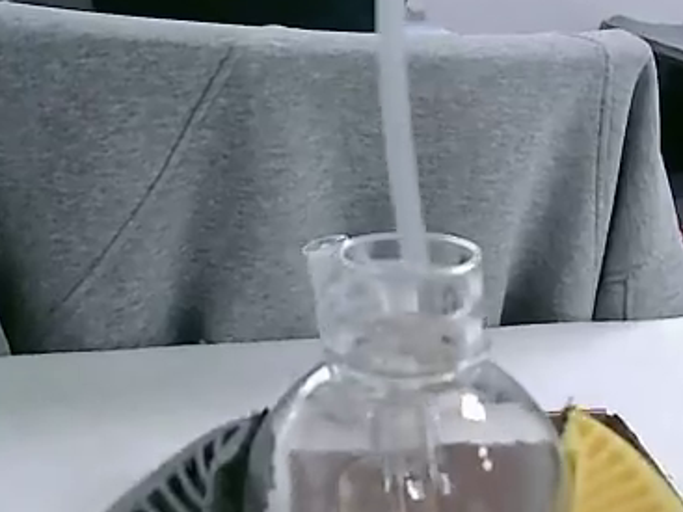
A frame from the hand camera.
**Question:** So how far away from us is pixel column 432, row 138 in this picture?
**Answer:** Somewhere near 49.8 centimeters.

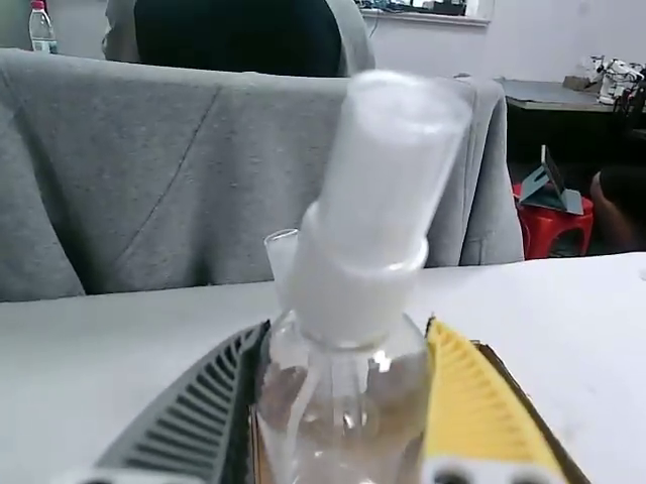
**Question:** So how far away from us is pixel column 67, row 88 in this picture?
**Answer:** Somewhere near 34.6 centimeters.

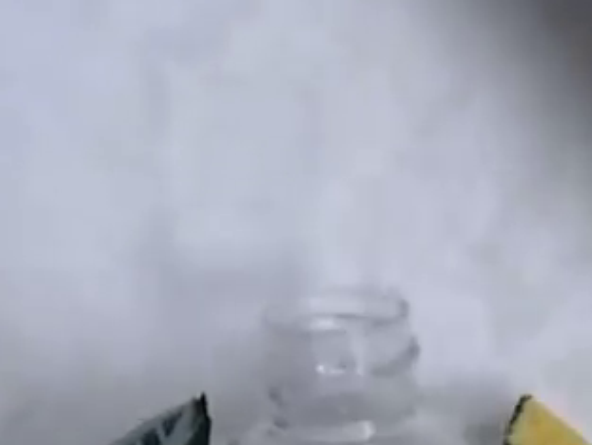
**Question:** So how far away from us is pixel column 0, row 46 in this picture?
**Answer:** Somewhere near 12.3 centimeters.

